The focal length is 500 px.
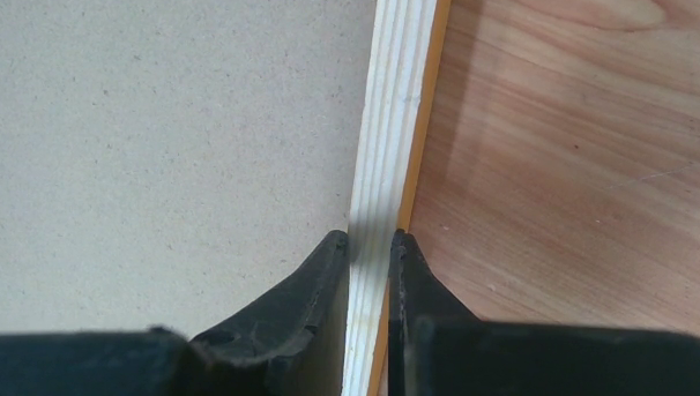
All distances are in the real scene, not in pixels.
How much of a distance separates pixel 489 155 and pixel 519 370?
0.12m

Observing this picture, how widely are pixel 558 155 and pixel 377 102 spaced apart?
0.176 ft

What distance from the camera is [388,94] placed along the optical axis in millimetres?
140

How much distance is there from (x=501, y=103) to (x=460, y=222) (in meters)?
0.04

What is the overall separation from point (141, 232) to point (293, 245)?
0.07 metres

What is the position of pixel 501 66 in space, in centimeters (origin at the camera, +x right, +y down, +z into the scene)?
(4.2, -3.6, 13.3)

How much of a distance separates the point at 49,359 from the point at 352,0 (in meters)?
0.12

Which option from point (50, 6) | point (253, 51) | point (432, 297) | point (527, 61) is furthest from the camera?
point (50, 6)

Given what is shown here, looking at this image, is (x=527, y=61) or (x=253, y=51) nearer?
(x=527, y=61)

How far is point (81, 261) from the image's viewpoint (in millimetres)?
222

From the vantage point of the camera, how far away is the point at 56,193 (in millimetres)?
210

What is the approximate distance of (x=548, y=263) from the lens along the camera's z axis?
149mm

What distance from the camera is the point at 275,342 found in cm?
7.2

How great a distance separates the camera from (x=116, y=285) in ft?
0.72

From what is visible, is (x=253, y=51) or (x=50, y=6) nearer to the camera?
(x=253, y=51)

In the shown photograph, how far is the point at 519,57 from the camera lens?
0.427 ft

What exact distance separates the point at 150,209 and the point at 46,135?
5.1 centimetres

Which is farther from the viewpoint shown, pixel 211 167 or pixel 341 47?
pixel 211 167

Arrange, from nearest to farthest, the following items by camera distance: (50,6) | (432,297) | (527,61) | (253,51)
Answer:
(432,297)
(527,61)
(253,51)
(50,6)

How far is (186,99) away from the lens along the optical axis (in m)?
0.17

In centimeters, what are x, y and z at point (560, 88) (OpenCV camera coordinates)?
(5.7, -3.0, 12.9)

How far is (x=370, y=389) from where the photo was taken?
173mm

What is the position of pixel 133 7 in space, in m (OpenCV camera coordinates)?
(-0.070, -0.062, 0.162)
